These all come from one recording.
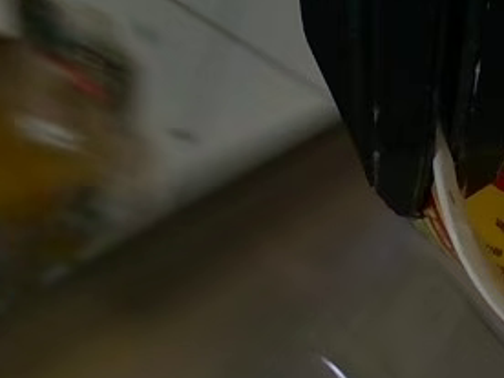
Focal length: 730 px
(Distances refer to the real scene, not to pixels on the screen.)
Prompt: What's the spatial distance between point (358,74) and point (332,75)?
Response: 0.003 meters.

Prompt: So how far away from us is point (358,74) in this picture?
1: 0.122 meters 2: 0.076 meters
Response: 2

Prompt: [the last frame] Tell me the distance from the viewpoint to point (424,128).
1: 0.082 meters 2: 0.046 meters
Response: 1

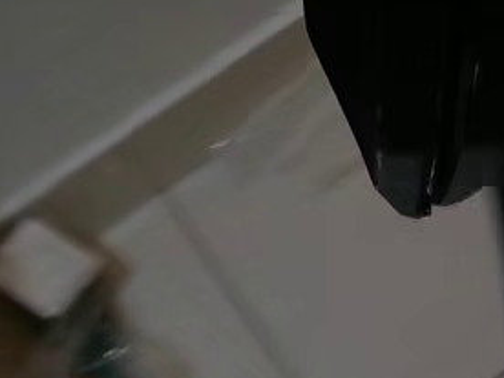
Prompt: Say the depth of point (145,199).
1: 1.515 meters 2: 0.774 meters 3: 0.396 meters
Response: 2

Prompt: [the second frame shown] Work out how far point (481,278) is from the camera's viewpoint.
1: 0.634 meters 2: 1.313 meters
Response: 1

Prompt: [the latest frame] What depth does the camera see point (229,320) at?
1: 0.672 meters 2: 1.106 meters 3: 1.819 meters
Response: 1

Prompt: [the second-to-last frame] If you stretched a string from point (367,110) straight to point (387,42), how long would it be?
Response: 0.008 meters.

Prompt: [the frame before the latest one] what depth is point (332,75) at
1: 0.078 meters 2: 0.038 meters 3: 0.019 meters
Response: 1

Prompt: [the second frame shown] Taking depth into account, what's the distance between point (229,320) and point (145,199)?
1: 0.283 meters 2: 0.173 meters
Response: 2

